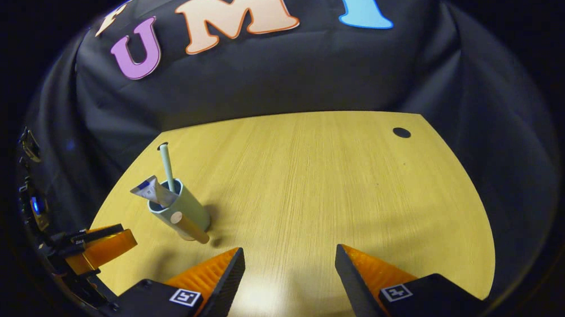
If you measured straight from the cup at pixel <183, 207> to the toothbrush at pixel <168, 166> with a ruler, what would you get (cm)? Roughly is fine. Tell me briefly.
9 centimeters or so.
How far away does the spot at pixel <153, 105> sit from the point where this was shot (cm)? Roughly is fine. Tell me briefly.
About 61 centimeters from the camera.
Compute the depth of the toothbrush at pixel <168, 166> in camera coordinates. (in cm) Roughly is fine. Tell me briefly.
27 centimeters, roughly.
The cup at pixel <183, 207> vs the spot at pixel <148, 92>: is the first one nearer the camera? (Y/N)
Y
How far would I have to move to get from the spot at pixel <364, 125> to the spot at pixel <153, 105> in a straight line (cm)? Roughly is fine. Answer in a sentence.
It's about 84 centimeters.
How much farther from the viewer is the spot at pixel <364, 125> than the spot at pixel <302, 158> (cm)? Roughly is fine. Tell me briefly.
About 8 centimeters.
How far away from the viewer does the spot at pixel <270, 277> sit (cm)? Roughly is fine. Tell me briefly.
Roughly 24 centimeters from the viewpoint.
